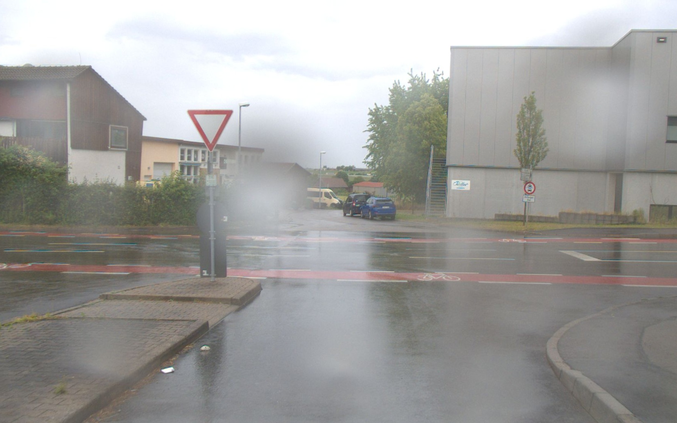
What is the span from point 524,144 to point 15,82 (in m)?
29.1

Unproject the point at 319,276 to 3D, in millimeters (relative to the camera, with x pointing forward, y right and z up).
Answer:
(15142, -431, -1417)

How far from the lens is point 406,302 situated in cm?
1088

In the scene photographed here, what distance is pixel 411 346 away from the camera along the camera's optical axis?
24.6ft

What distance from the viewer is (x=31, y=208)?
29.9 m

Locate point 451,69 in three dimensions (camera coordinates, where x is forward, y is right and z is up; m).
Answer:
(43.18, 7.43, 8.89)

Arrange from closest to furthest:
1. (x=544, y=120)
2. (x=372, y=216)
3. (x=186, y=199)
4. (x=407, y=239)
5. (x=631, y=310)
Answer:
(x=631, y=310) < (x=407, y=239) < (x=186, y=199) < (x=544, y=120) < (x=372, y=216)

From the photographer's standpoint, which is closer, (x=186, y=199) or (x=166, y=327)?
(x=166, y=327)

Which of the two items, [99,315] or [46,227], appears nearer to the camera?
[99,315]

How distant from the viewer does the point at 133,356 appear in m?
6.32

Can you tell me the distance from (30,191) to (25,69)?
13.6 m

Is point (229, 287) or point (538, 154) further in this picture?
point (538, 154)

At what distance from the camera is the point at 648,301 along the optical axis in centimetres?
1035

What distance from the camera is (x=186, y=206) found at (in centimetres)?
3232

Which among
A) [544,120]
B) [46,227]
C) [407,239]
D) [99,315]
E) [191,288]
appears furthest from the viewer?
[544,120]

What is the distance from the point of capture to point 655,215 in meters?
35.7

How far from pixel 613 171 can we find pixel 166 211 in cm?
2675

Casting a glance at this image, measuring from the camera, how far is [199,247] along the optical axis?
33040 millimetres

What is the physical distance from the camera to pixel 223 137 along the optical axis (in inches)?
474

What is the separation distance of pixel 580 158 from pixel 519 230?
14096 mm

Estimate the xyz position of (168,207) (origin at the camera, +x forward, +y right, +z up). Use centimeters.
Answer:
(3168, -813, 17)

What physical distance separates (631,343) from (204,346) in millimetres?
4719

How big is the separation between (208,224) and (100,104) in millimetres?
12870
